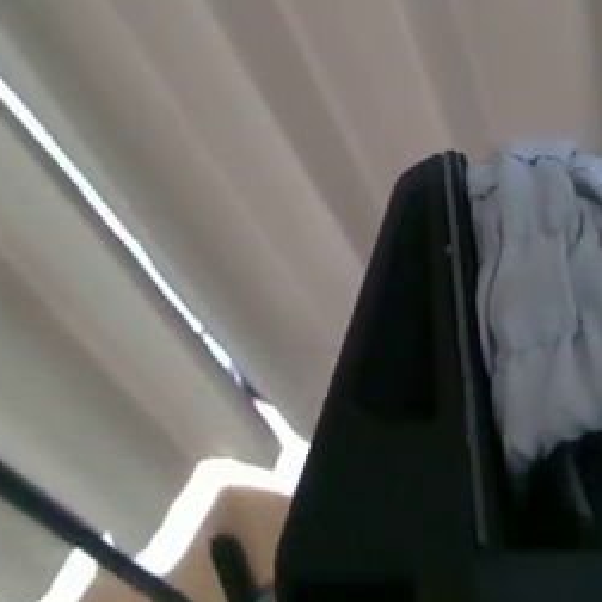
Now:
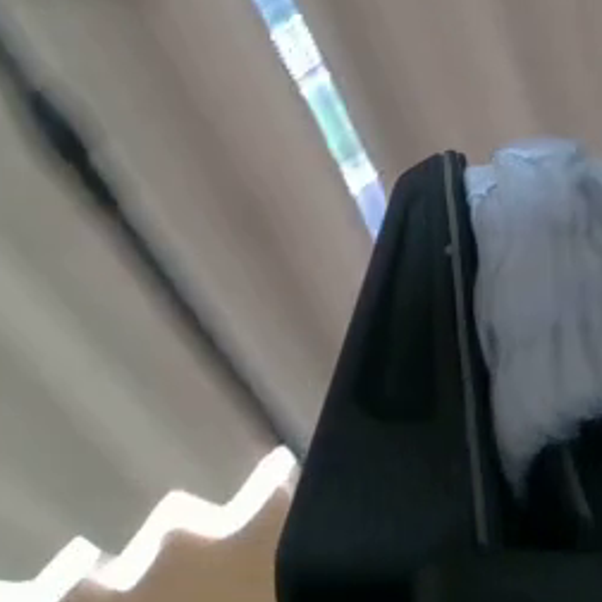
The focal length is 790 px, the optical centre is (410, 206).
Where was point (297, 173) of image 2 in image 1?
[45, 232]
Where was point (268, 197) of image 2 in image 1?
[18, 262]
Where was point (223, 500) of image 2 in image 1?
[32, 584]
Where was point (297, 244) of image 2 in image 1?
[62, 305]
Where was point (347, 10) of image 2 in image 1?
[67, 57]
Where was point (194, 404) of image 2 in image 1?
out of view
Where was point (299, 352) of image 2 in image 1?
[87, 414]
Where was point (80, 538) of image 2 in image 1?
out of view
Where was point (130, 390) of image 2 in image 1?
out of view
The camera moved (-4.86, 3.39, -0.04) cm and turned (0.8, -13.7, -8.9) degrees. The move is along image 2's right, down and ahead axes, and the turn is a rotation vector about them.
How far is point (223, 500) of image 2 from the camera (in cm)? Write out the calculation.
Match in image 1: (32, 584)
Lens distortion: too large to triangulate
Depth by eye ≈ 119.0 cm
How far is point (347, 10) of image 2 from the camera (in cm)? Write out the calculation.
Match in image 1: (67, 57)
Lens distortion: small
Without the rotation = (67, 57) rotated by (-0.8, 13.7, 8.9) degrees = (298, 44)
Disparity in x = 298 − 347 = -49 px
Pixels from centre = 298 − 410 = -112 px
Depth = (focal length × move right − pixels from centre × move ahead) / disparity = (790 × (-4.86) − (-112) × (-0.04)) / (-49) = (-3839.4 − 4.48) / (-49) = -3843.88 / (-49) = 78.4 cm
